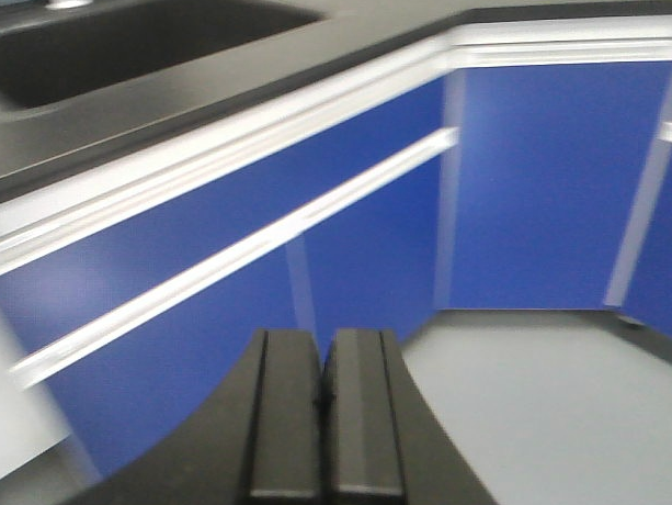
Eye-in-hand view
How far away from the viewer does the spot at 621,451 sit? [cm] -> Approximately 112.8 centimeters.
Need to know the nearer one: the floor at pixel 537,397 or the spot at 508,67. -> The spot at 508,67 is closer to the camera.
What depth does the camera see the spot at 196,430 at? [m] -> Around 0.084 meters.
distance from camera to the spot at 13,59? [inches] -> The spot at 13,59 sits about 34.8 inches away.
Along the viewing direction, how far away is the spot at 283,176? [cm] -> I'd estimate 73.5 centimeters.
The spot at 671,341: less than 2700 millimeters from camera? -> Yep.
